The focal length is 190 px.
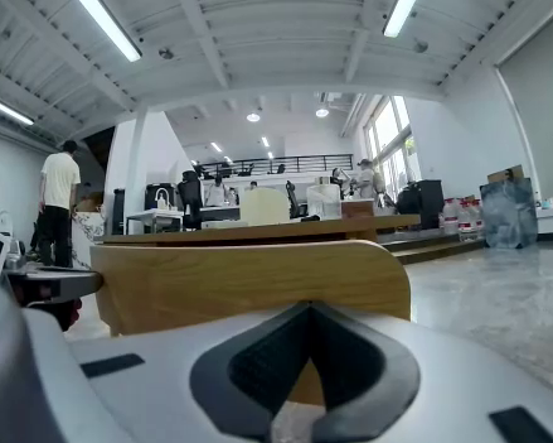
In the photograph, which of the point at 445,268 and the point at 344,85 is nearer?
the point at 445,268

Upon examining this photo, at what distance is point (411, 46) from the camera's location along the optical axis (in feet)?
5.463

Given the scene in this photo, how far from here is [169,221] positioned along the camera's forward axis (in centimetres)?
249.4

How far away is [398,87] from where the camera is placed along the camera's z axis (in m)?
2.391

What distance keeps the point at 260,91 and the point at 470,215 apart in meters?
3.631

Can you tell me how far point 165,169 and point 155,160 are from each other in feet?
1.828

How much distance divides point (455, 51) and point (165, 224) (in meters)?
5.024

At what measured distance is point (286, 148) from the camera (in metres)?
5.844

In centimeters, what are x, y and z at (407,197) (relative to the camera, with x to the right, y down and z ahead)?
(222.7, -38.6, 275.5)

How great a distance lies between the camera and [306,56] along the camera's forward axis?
2.198m

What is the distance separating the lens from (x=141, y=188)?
288.6 cm

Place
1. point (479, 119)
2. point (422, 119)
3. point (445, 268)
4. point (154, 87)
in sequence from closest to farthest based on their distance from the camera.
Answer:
1. point (445, 268)
2. point (479, 119)
3. point (154, 87)
4. point (422, 119)

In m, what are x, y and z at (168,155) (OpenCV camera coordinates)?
(-2.730, -1.559, 4.367)

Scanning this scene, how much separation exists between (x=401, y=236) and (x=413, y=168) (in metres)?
2.998

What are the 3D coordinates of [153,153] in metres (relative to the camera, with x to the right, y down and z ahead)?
(-2.606, -1.345, 3.570)

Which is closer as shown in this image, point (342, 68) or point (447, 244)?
point (447, 244)

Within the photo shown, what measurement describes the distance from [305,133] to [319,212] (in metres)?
6.182

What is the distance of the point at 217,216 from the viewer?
7.380ft

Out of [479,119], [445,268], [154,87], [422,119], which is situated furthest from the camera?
[422,119]

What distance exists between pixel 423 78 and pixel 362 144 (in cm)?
334.9

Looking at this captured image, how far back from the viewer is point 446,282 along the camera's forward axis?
3.320ft

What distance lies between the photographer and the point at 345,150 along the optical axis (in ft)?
18.642
